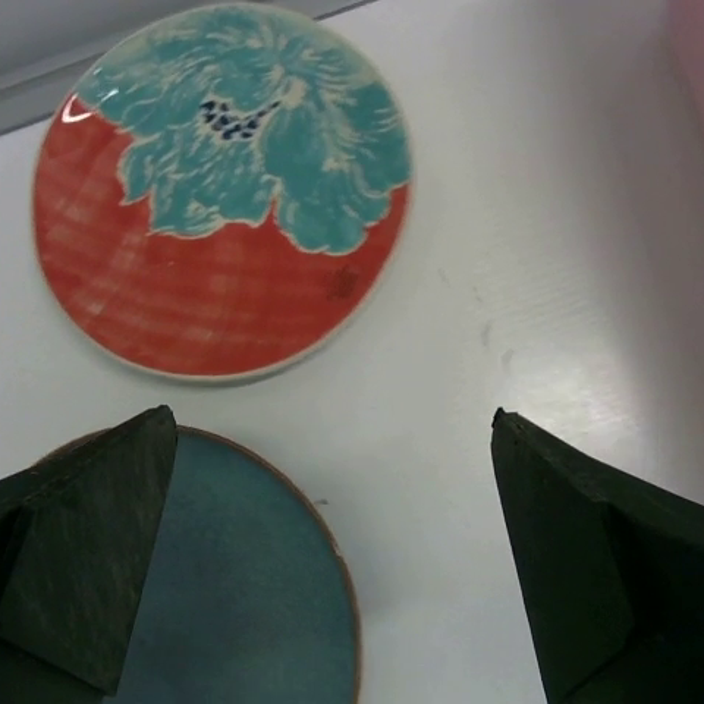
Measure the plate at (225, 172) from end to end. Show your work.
Physical size ≈ 21.4 cm
Endpoints: (82, 330), (359, 53)
Apparent size = √((359 − 82)² + (330 − 53)²) = 392 px
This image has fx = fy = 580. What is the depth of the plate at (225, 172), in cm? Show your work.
Depth = focal length × physical size ÷ apparent size = 580 × 21.4 ÷ 392 = 31.7 cm
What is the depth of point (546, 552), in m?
0.108
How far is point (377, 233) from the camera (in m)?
0.304
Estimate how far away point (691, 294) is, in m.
0.298
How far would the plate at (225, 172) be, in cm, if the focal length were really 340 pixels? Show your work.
Depth = focal length × physical size ÷ apparent size = 340 × 21.4 ÷ 392 = 18.6 cm
